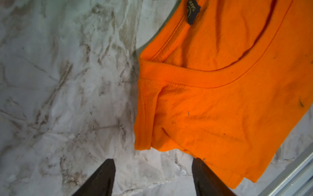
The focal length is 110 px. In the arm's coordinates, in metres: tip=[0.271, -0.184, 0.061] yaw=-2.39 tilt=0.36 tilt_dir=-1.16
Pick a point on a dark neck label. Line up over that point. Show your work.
Dark neck label: pixel (192, 11)
Spot straight below the gripper: (151, 145)
Error right in the image ≈ 0.044 m
Error up in the image ≈ 0.133 m
Image right, in the arm's axes = (cos(yaw), sin(yaw)) = (cos(-2.39), sin(-2.39)) = (-0.731, -0.683)
Image up, in the arm's axes = (-sin(yaw), cos(yaw)) = (0.683, -0.731)
Move = error right × image right + error up × image up = 0.044 × (-0.731, -0.683) + 0.133 × (0.683, -0.731) = (0.059, -0.127) m
New position = tip + move = (0.271, -0.184) + (0.059, -0.127) = (0.330, -0.311) m
Distance to move = √(0.059² + (-0.127)²) = 0.140 m
Lined up to begin with (within 0.02 m)? 0.140 ≥ 0.02, so no
